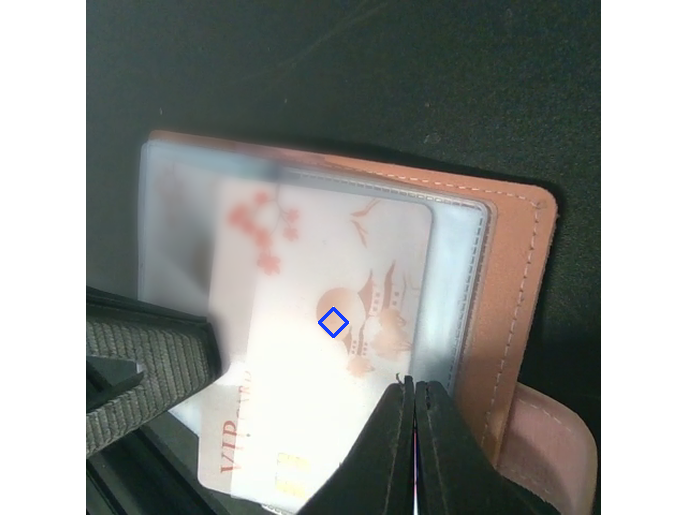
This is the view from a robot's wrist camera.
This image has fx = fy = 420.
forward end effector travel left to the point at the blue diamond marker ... 0.6 inches.
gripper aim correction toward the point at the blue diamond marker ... Left by 0.8 inches, then up by 0.4 inches.
